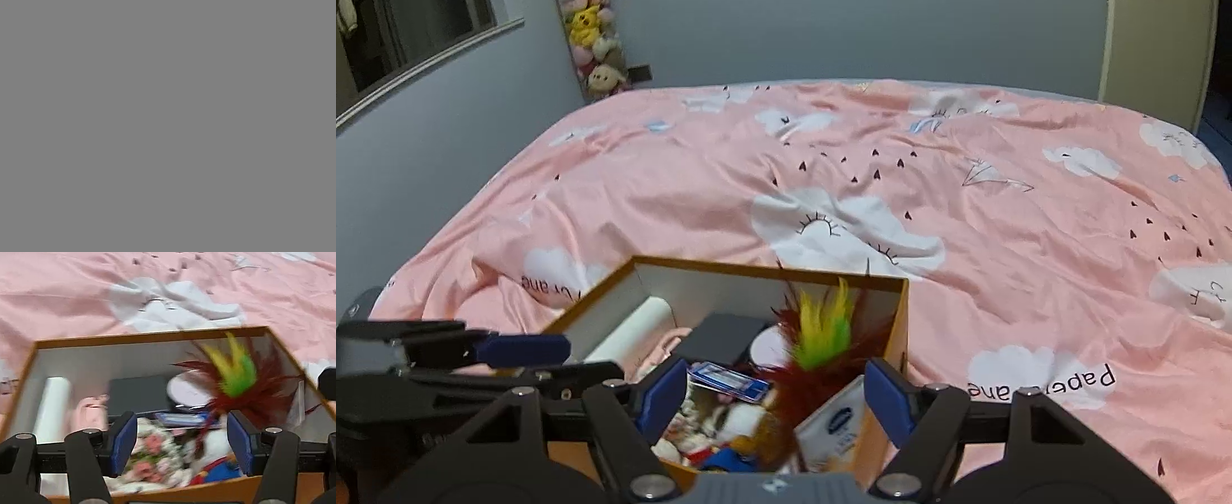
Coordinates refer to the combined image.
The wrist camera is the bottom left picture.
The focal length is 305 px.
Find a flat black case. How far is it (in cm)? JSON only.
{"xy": [138, 395], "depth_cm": 34.3}
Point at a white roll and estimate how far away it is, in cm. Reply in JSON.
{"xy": [52, 412], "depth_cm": 30.9}
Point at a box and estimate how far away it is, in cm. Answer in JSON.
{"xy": [118, 340], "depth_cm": 34.2}
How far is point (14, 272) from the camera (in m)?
0.405
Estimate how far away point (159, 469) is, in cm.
25.0
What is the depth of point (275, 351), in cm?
34.7
